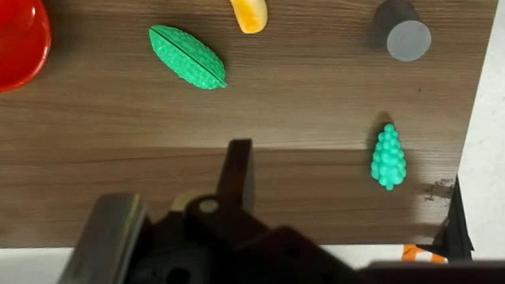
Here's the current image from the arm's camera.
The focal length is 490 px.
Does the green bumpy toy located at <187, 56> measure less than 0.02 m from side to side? No
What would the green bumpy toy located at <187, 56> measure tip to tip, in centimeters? 9.7 cm
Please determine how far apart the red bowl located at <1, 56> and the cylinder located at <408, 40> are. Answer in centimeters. 41.6 cm
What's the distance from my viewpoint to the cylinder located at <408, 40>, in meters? 0.478 m
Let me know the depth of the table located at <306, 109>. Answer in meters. 0.578 m
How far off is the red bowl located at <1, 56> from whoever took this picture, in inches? 19.8 in
